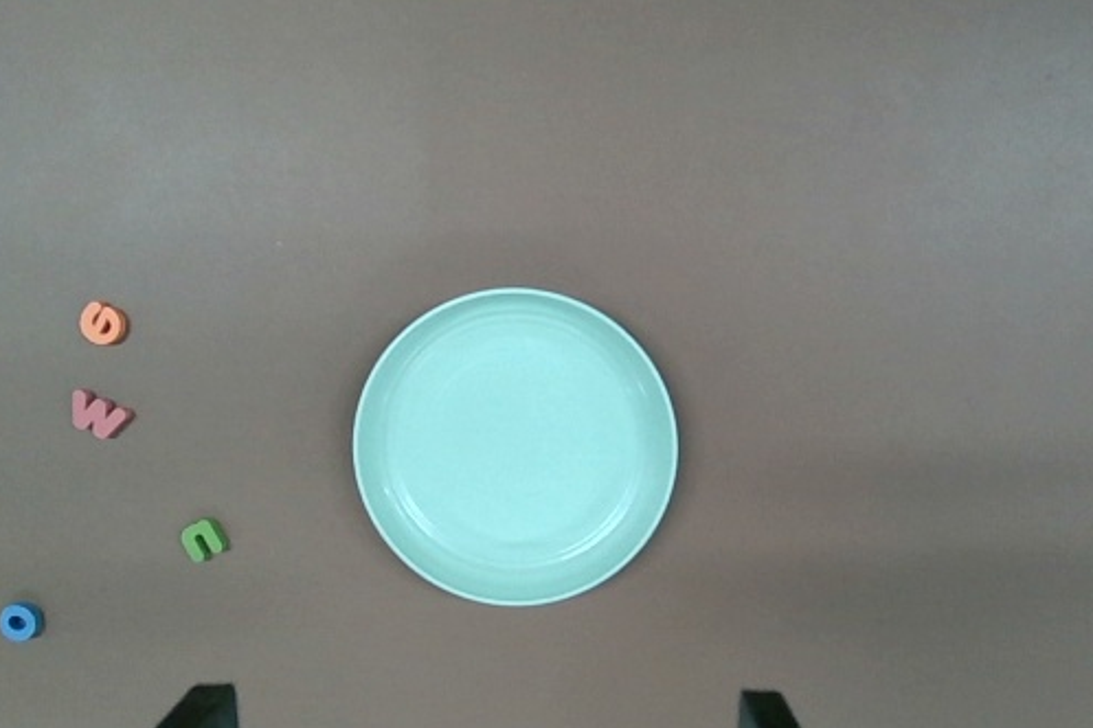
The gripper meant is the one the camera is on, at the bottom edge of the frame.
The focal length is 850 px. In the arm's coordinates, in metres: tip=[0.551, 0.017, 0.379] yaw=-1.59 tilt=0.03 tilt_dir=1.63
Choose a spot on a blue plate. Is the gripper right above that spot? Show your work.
Blue plate: pixel (514, 441)
Where the gripper would land: (545, 424)
Gap right in the image ≈ -0.020 m
Gap up in the image ≈ -0.010 m
Image right, in the arm's axes = (cos(yaw), sin(yaw)) = (cos(-1.59), sin(-1.59)) = (-0.019, -1.000)
Image up, in the arm's axes = (-sin(yaw), cos(yaw)) = (1.000, -0.019)
Move = gap right × image right + gap up × image up = -0.020 × (-0.019, -1.000) + (-0.010) × (1.000, -0.019) = (-0.010, 0.020) m
Target = tip + move = (0.551, 0.017) + (-0.010, 0.020) = (0.541, 0.037) m
Distance to move = √((-0.010)² + 0.020²) = 0.022 m
Lined up (within 0.02 m)? 0.022 ≥ 0.02, so no
